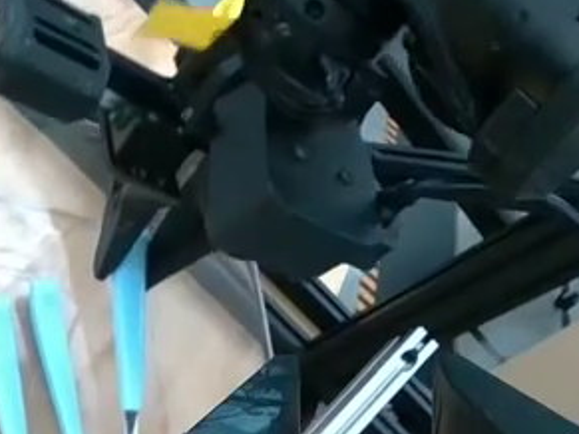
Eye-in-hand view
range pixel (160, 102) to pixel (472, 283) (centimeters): 22.0
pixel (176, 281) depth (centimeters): 42.7
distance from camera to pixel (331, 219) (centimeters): 20.1
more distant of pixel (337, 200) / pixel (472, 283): pixel (472, 283)
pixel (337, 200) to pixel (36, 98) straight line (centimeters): 10.0
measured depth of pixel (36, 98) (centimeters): 20.8
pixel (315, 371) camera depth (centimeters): 45.3
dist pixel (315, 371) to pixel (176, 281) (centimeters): 11.8
